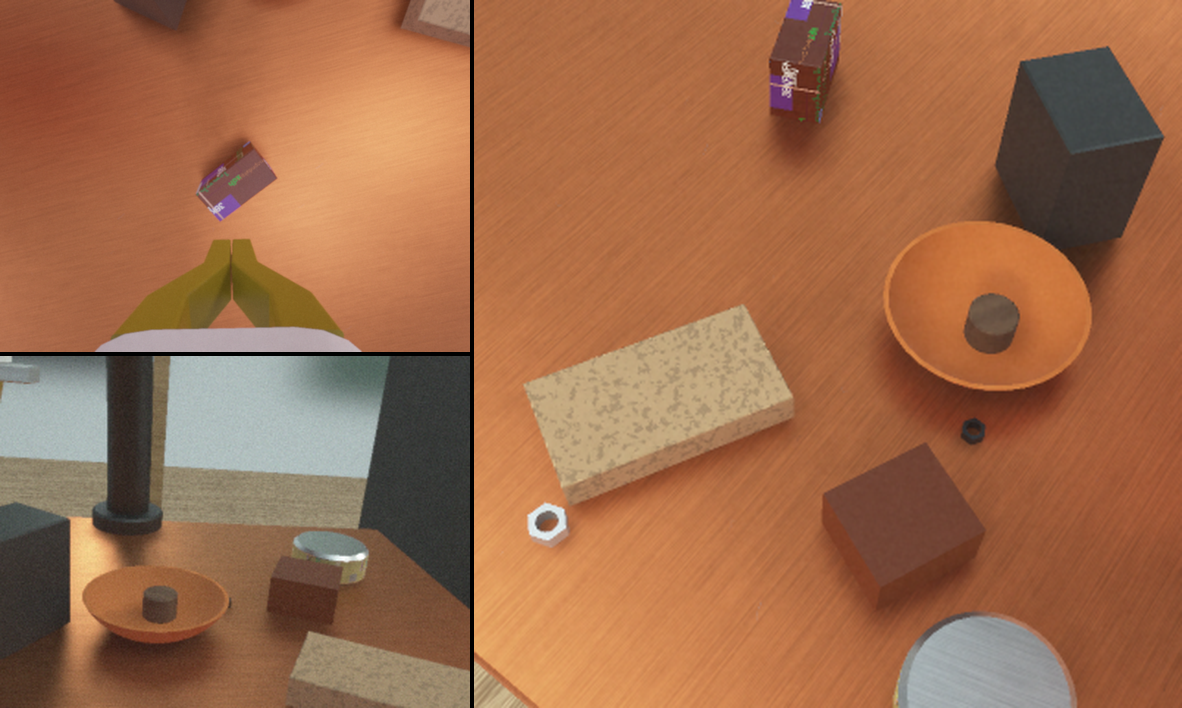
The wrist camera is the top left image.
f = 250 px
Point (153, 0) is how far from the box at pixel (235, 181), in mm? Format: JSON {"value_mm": 148}
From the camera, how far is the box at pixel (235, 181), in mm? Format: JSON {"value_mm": 226}
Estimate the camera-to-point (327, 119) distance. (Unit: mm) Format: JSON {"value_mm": 263}
